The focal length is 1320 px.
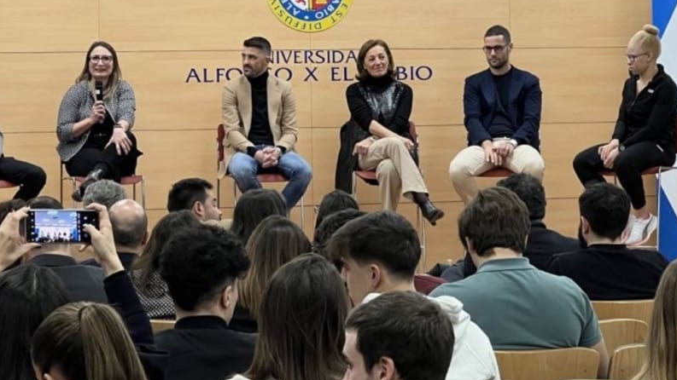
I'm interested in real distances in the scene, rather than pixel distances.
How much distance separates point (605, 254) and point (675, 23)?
4.79 meters

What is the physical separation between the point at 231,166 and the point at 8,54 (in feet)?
6.66

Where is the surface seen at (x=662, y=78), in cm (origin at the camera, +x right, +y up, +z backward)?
(204, 71, -842)

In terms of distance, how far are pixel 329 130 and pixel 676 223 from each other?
2.60 meters

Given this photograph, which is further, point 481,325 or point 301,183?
point 301,183

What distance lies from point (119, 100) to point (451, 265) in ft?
11.3

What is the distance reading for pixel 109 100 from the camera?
860cm

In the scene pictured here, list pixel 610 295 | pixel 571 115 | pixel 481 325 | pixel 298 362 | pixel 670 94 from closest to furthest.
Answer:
pixel 298 362 → pixel 481 325 → pixel 610 295 → pixel 670 94 → pixel 571 115

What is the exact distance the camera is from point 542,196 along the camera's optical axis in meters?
6.09

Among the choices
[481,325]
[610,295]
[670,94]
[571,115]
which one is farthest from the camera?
[571,115]

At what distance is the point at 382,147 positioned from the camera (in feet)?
28.0

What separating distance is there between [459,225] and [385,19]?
537 centimetres

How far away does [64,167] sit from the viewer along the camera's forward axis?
9241mm

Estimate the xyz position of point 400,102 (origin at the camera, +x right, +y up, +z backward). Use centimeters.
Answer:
(42, 59, -884)

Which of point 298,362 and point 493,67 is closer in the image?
point 298,362

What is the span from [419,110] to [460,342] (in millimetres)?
6340

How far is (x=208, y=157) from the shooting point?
9.58 meters

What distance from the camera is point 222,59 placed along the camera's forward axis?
31.3 feet

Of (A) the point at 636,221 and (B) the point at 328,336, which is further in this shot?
(A) the point at 636,221

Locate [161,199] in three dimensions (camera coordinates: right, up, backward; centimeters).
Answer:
(-128, -7, -948)

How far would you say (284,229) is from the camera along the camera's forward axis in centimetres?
447

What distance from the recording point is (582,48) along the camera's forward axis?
32.9 ft

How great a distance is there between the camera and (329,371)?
304 cm
